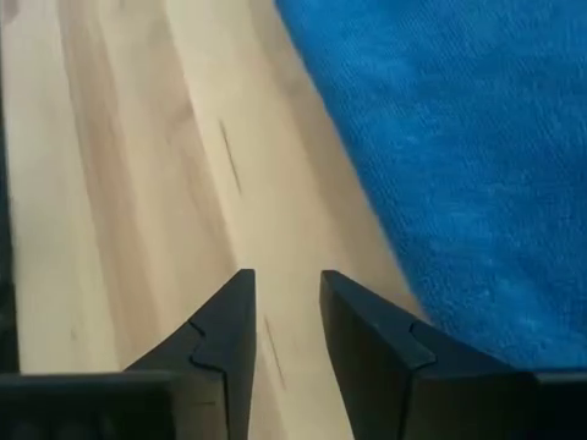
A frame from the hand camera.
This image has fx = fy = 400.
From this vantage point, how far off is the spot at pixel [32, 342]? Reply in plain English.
Estimated at 19.6 cm.
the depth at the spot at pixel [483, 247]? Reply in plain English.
It's roughly 12.3 cm from the lens.
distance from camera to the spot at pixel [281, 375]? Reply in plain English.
It's roughly 14.3 cm from the lens.
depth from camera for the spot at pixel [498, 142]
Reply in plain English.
13.0 cm from the camera.
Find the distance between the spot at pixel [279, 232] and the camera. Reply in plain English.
15.5 cm or so.
